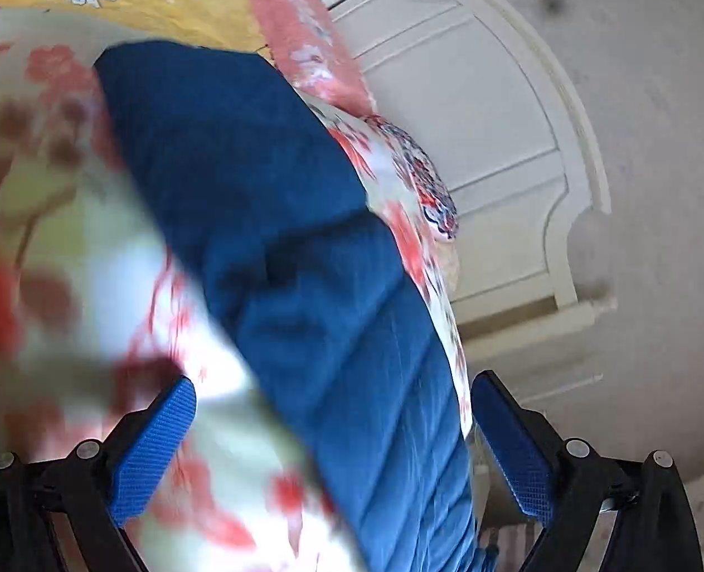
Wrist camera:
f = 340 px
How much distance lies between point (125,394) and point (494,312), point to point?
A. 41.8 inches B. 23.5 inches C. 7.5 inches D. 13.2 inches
A.

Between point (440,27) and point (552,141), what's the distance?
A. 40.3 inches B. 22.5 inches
B.

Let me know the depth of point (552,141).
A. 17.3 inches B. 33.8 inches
B.

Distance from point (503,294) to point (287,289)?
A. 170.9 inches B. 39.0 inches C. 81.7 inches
B.

